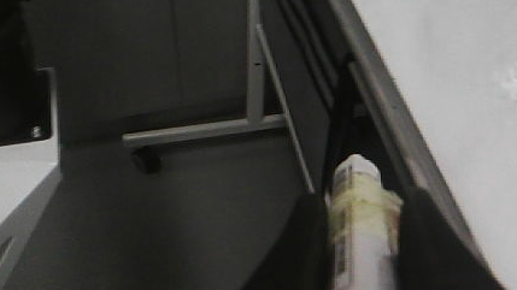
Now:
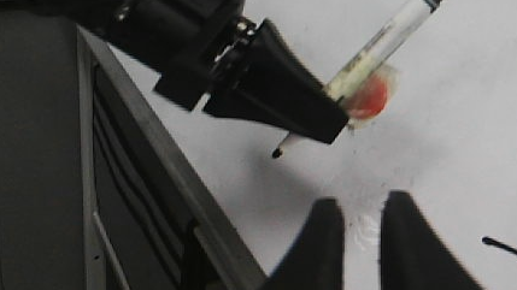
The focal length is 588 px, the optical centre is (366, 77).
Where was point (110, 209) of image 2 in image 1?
[271, 25]
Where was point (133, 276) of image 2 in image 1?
[288, 89]
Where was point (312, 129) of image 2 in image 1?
moved
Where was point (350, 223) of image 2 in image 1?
[516, 100]
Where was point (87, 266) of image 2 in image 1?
[249, 69]
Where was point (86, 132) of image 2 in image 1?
out of view
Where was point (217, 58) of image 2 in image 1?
moved
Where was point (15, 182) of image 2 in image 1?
out of view
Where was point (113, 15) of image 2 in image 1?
moved
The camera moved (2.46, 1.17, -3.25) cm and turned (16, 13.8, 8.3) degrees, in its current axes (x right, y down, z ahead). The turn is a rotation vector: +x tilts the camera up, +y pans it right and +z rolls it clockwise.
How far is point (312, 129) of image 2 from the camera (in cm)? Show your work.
In image 1: it moved, so can't triangulate
Estimated depth ≈ 32.1 cm
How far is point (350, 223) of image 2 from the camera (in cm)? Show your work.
In image 1: (516, 100)
Lens distortion: small
Without the rotation = (516, 100) rotated by (-16, -13.8, -8.3) degrees = (388, 255)
Parallax in x = 388 − 350 = 38 px
Pixels from centre = 388 − 366 = 22 px
Depth = (focal length × move right − pixels from centre × move ahead) / parallax = (588 × 2.46 − 22 × (-3.25)) / 38 = (1446.48 − (-71.5)) / 38 = 1517.98 / 38 = 39.9 cm
